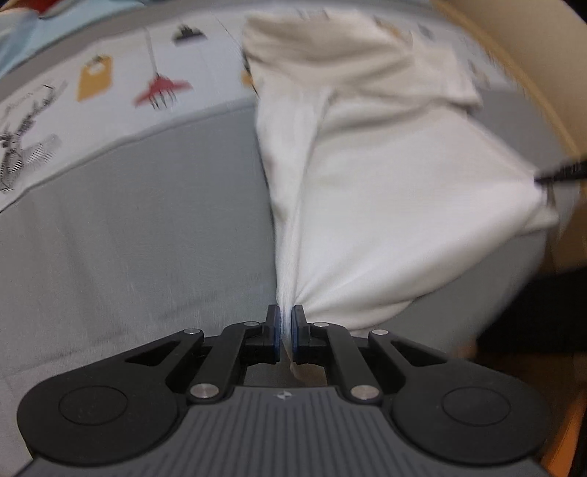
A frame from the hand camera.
Question: Is it the grey cloth at pixel x=128, y=239 or the point at x=217, y=55 that's farther from the camera?
Answer: point at x=217, y=55

Question: depth of the white shirt at pixel x=385, y=191
Answer in inches.
Answer: 9.7

Question: Say which is more distant from the camera: the point at x=397, y=36 or the point at x=138, y=138.
Answer: point at x=397, y=36

Question: I'm checking: the point at x=313, y=84 further than 6 in from the camera?
Answer: yes

Question: Need to know if the point at x=248, y=150 is further from the camera than the point at x=163, y=48.
Answer: no

Question: How far away from the viewer does the point at x=90, y=268 sit, in inches?
Answer: 8.3

